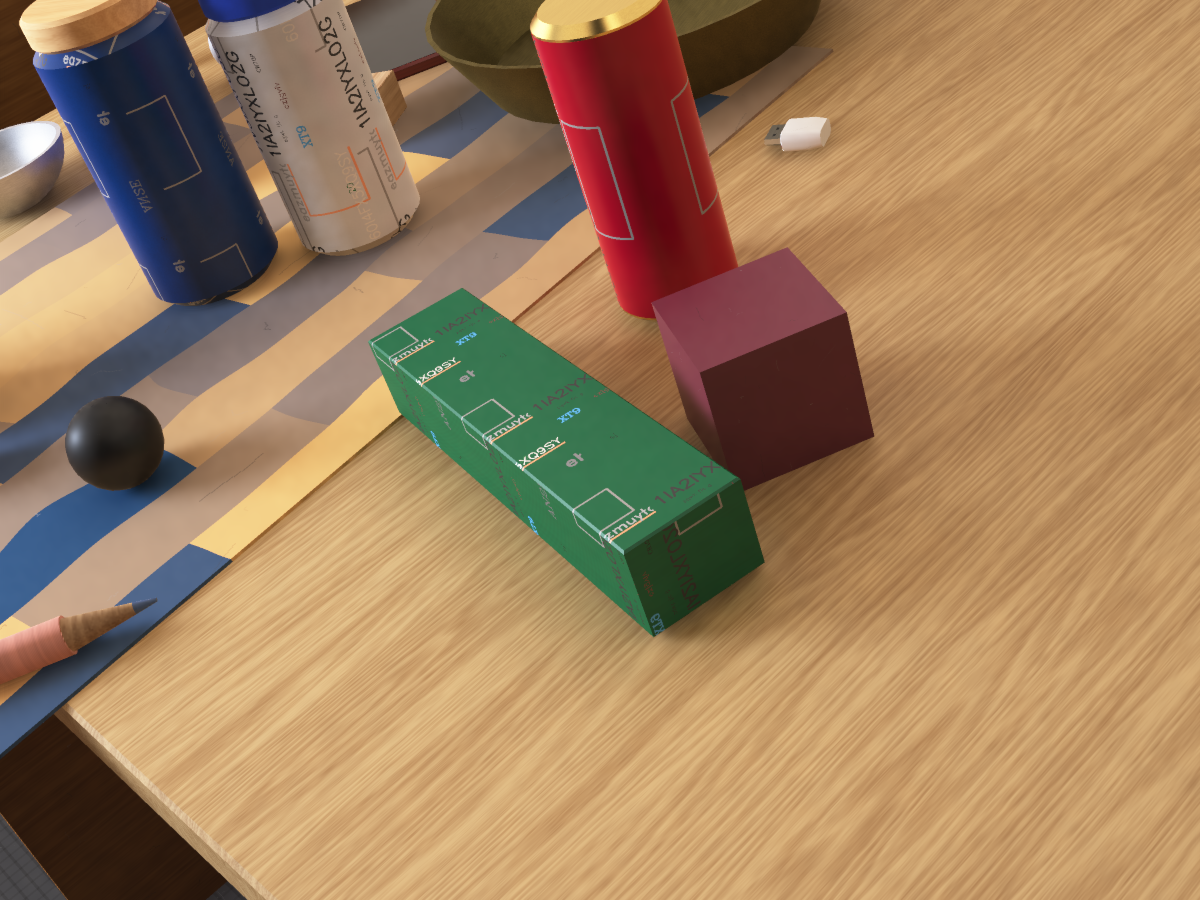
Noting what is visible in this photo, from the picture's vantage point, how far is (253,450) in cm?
66.1

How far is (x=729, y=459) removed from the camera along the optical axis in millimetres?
542

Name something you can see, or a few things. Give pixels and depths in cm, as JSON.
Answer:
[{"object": "plug", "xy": [799, 134], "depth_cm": 73.1}, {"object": "jar", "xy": [153, 144], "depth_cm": 72.6}]

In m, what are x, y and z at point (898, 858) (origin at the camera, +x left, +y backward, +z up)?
(-0.079, -0.413, -0.108)

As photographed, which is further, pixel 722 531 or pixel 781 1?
pixel 781 1

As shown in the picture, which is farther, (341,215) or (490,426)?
(341,215)

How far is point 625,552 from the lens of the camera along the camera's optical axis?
1.578ft

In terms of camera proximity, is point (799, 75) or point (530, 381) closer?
point (530, 381)

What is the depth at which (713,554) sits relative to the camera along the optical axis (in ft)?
1.643

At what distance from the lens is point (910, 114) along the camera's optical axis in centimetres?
73.6

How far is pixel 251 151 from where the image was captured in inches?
36.45

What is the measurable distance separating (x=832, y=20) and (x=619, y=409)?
39.2 cm

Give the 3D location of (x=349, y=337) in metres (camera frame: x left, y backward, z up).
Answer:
(0.114, -0.714, 0.051)

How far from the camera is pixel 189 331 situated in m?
0.764

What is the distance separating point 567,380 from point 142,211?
0.944 ft

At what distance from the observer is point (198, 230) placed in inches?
29.67

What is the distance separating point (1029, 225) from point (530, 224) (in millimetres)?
240

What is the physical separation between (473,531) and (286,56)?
268 millimetres
